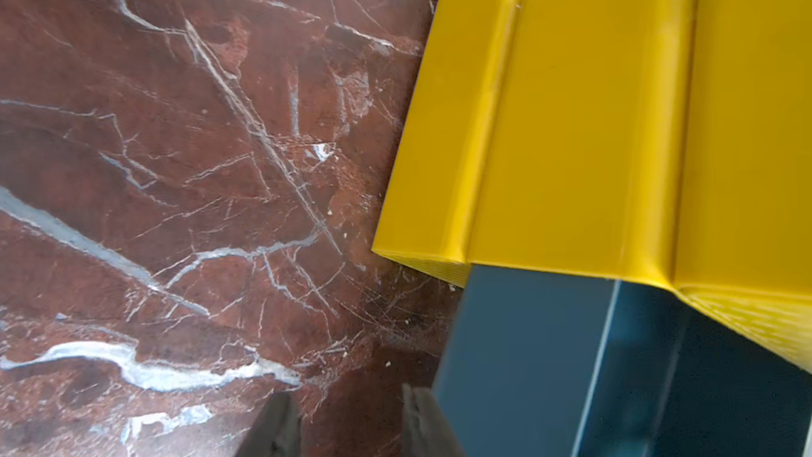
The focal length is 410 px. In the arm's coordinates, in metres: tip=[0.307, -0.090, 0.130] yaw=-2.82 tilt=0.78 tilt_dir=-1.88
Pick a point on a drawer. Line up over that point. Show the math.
Drawer: at (526, 386)
Going straight down, the gripper lands at: (225, 323)
Offset right in the picture ≈ 0.070 m
Offset up in the picture ≈ -0.008 m
Picture right, in the arm's axes = (cos(yaw), sin(yaw)) = (cos(-2.82), sin(-2.82)) = (-0.949, -0.316)
Picture up, in the arm's axes = (-sin(yaw), cos(yaw)) = (0.316, -0.949)
Move = offset right * picture right + offset up * picture up = 0.070 * (-0.949, -0.316) + (-0.008) * (0.316, -0.949) = (-0.069, -0.015) m
Goal = tip + move = (0.307, -0.090) + (-0.069, -0.015) = (0.238, -0.105) m
Length of the move = sqrt((-0.069)^2 + (-0.015)^2) = 0.071 m
Lined up before moving (within 0.02 m)? 0.071 >= 0.02, so no
